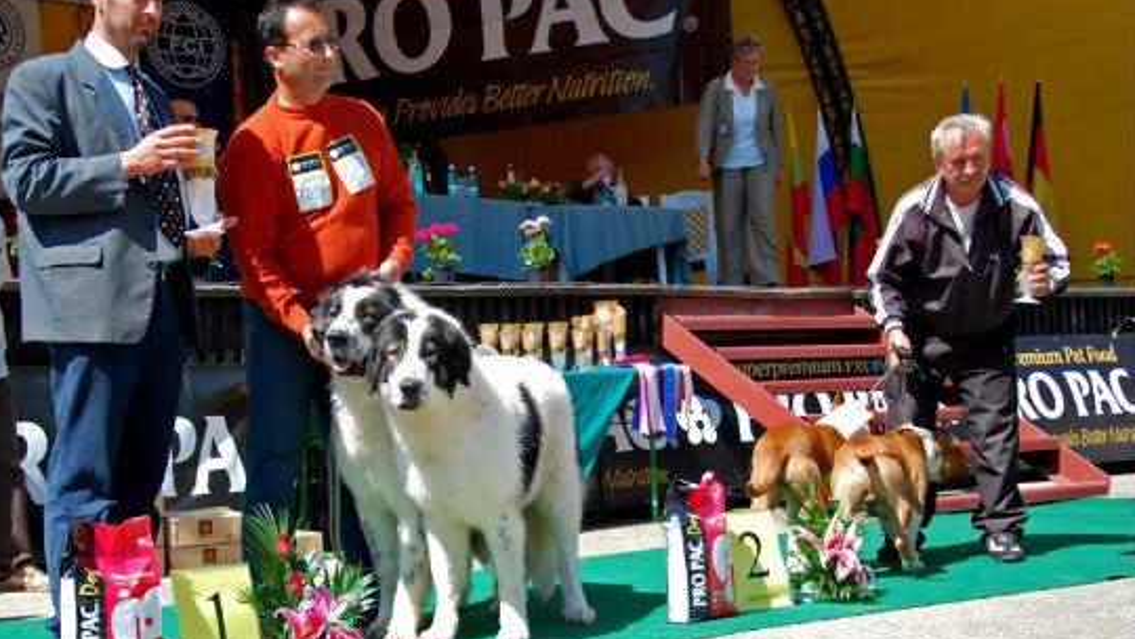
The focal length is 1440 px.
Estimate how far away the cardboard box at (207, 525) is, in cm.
699.6
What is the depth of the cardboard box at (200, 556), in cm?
696.5
